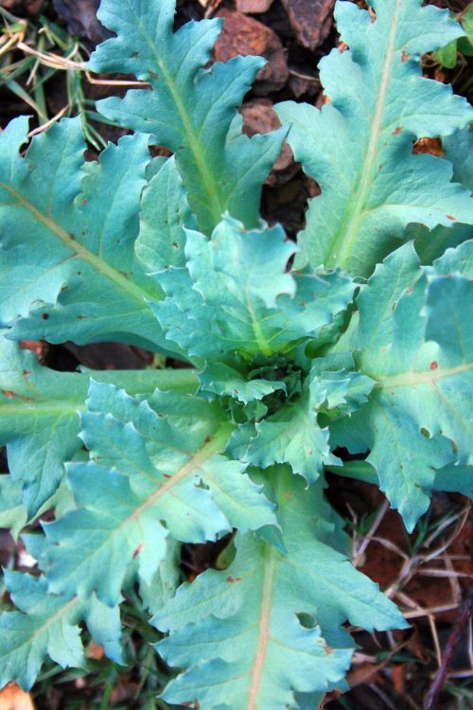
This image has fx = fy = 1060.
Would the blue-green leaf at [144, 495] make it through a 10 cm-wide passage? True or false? true
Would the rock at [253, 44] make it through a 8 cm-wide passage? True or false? true
